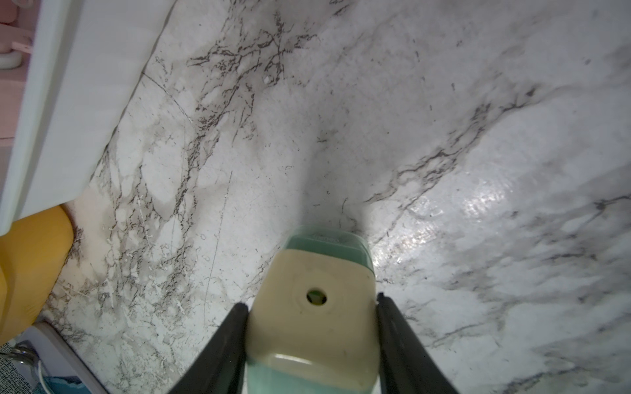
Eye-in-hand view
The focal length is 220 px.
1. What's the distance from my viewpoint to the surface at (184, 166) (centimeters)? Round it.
Maybe 20cm.
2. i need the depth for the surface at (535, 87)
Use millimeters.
Roughly 111mm.
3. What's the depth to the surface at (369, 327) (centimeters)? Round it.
8cm from the camera.
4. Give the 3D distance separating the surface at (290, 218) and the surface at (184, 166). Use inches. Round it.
About 4in.
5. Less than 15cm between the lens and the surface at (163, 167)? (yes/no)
No
